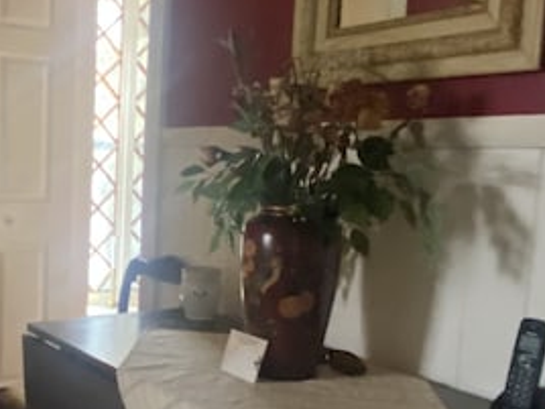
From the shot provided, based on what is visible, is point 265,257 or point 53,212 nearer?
point 265,257

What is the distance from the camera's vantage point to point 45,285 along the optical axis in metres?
2.94

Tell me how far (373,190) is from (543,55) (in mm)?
356

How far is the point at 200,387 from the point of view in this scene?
1.31 metres

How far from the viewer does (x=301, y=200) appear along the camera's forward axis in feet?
4.59

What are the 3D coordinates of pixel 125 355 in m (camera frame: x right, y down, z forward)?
(-0.30, 0.31, 1.50)

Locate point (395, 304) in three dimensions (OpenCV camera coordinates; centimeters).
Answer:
(25, 21, 161)

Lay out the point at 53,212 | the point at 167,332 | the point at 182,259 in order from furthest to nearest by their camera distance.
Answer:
the point at 53,212
the point at 182,259
the point at 167,332

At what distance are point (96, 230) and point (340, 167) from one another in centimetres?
345

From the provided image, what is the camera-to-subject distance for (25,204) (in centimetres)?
286

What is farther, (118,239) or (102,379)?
(118,239)

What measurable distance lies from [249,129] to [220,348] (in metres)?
0.49

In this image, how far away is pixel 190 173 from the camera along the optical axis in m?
1.68

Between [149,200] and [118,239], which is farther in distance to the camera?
[118,239]

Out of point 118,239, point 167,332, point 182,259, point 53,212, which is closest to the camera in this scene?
point 167,332

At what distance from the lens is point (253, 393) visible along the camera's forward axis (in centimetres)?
130

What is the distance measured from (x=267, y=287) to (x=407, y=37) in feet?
1.93

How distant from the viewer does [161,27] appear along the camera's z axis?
7.58 ft

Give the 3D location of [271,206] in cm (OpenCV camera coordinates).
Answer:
(-1, 1, 140)

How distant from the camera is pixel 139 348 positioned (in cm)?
154

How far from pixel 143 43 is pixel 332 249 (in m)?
3.46

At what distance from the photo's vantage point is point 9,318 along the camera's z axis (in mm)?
2823

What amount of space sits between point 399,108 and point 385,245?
28 cm
